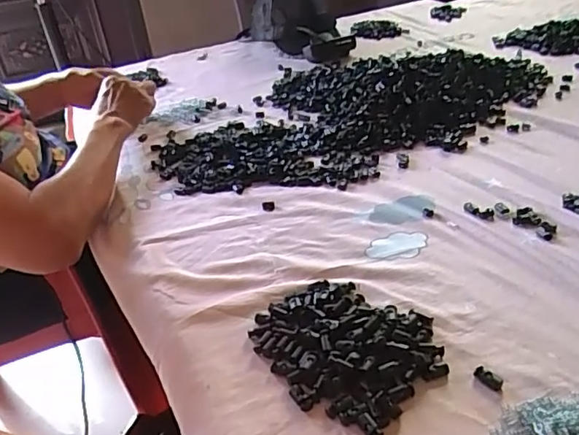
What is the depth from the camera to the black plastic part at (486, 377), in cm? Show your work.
Edge pixels: (474, 370), (502, 387)
Physical span across the view ≈ 2.4 cm
Apparent span = √((502 - 474)² + (387 - 370)²) = 33 px
Focal length ≈ 540 px
Depth = focal length × physical span / apparent span = 540 × 2.4 / 33 = 39.3 cm
